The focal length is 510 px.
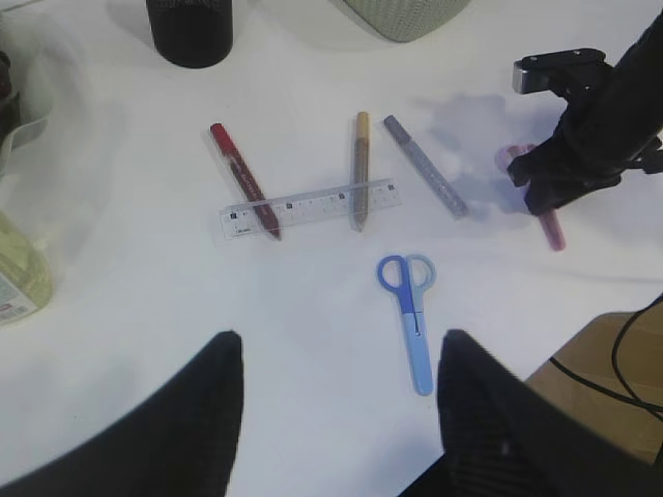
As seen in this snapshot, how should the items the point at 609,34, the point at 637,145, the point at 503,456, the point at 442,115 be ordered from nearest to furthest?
1. the point at 503,456
2. the point at 637,145
3. the point at 442,115
4. the point at 609,34

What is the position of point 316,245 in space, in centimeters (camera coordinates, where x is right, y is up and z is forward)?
(-1.4, -1.3, 45.9)

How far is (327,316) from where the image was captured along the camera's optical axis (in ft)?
1.43

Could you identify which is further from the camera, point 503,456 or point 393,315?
point 393,315

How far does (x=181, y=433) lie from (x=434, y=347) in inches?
15.14

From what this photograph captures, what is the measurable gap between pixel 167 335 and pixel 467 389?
351mm

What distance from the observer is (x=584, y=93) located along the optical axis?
384 millimetres

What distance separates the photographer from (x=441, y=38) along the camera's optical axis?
593 mm

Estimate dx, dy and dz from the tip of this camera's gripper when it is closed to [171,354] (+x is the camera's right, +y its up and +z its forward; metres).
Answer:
(-0.128, -0.065, 0.281)

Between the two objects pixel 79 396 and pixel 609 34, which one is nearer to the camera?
pixel 79 396

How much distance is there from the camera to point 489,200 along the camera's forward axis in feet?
1.67

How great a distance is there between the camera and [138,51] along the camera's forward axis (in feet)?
1.69

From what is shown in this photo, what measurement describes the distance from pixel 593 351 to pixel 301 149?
1.11 metres

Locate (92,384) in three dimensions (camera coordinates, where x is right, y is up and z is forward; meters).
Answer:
(-0.179, -0.114, 0.384)

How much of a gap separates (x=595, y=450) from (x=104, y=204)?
443 mm

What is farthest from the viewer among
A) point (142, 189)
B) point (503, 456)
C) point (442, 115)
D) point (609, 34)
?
point (609, 34)

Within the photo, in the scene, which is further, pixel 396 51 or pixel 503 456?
pixel 396 51

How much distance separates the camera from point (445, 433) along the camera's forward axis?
4.42 inches

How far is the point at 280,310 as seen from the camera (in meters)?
0.43

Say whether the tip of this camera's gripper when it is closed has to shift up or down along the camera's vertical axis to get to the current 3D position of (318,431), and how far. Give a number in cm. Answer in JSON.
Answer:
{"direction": "down", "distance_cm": 12.3}

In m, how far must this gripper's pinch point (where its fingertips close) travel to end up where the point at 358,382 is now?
0.31

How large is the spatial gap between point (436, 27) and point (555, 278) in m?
0.31

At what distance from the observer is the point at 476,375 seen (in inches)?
3.73

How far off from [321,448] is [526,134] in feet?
1.26

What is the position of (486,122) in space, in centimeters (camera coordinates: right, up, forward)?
(16.6, 11.8, 55.1)

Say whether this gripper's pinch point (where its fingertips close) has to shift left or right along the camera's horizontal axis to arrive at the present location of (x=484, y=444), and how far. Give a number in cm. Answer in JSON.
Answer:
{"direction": "right", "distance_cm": 2.4}

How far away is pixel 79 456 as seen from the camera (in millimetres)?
71
